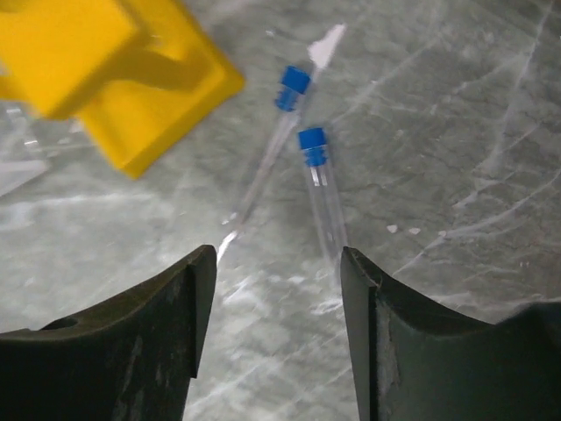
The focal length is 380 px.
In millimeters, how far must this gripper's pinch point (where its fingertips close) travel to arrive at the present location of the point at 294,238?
47

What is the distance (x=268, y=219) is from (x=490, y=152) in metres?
0.111

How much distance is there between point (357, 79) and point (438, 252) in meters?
0.092

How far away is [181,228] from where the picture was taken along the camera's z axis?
20.5 centimetres

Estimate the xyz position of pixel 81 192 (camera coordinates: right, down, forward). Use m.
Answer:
(-0.109, -0.010, 0.211)

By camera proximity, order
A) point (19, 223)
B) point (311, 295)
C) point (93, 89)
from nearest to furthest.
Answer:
point (93, 89), point (311, 295), point (19, 223)

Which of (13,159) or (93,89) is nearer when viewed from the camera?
(93,89)

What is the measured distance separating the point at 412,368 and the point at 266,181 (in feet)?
0.448

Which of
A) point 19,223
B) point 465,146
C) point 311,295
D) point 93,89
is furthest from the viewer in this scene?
point 19,223

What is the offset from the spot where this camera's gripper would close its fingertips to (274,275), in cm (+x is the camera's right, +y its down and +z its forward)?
(-0.2, 1.6, 5.2)

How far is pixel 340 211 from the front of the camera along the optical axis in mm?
189

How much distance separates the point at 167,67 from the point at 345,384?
18.0cm

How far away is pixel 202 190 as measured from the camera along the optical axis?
0.654 ft

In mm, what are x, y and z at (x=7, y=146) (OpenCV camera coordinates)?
(-151, -35, 213)

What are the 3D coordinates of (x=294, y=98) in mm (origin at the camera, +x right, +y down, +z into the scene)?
(6, -52, 177)

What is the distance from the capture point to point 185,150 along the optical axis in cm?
19.7

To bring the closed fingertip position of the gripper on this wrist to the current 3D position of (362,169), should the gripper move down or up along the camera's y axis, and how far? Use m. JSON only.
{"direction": "up", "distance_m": 0.038}

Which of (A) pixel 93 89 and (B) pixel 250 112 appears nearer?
(A) pixel 93 89

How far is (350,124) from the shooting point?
18.1 cm

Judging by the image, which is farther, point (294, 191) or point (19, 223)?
point (19, 223)

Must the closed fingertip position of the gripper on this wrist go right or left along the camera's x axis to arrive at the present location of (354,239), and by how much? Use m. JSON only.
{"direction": "right", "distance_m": 0.038}

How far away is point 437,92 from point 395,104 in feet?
0.064

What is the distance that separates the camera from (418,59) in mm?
171

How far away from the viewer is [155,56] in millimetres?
141

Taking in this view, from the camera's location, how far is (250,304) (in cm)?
20.7

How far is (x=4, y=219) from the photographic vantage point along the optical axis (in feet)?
0.731

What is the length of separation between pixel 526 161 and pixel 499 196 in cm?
2.0
